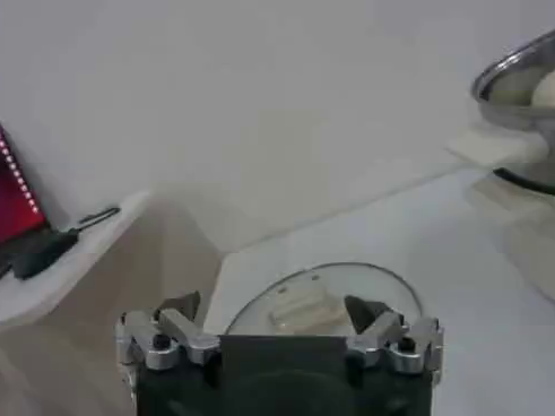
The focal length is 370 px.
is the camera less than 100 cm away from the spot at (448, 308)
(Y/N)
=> Y.
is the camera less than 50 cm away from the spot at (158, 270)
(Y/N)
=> N.
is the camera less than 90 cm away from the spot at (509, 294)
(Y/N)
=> Y.
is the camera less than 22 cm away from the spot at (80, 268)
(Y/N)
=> N.
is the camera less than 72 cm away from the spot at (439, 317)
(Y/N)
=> Y.
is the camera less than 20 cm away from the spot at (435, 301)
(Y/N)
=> N.
